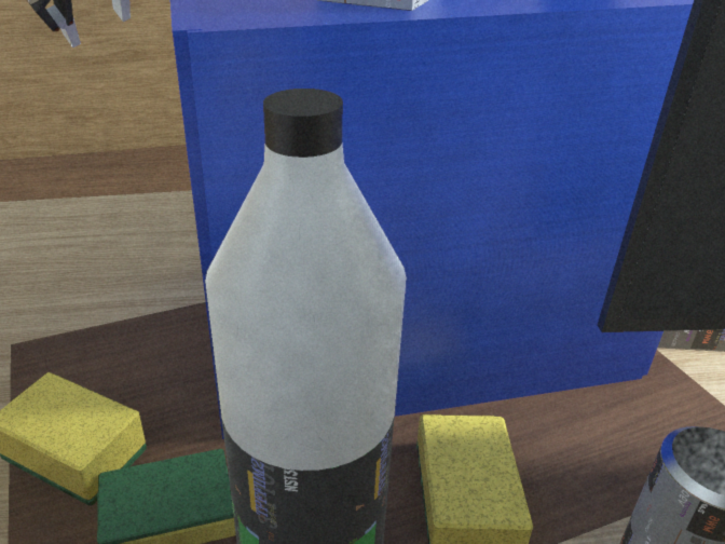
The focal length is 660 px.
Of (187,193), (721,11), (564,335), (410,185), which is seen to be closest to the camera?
(721,11)

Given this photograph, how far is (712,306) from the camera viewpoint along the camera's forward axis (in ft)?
1.47

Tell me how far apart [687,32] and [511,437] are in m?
0.31

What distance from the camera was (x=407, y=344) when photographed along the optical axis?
0.50 meters

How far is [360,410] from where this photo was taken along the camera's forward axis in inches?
11.37

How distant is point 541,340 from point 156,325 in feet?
1.14

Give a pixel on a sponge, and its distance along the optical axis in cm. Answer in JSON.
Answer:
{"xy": [67, 435], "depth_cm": 45.3}

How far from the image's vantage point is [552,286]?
0.50m

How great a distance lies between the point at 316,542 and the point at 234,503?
5.0 cm

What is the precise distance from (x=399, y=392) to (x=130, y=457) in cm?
21.0

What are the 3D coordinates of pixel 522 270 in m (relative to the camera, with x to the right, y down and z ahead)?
(0.114, -0.001, 0.485)

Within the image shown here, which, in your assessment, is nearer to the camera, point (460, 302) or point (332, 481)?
point (332, 481)

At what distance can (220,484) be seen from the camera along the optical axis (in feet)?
1.46

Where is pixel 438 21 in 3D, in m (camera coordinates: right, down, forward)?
(0.041, -0.138, 0.367)

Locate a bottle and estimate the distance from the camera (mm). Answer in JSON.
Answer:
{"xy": [306, 339], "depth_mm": 256}

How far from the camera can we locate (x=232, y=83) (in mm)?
356

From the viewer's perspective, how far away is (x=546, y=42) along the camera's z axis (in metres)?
0.39

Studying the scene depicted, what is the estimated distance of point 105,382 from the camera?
0.56 m

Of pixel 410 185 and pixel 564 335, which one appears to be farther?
pixel 564 335
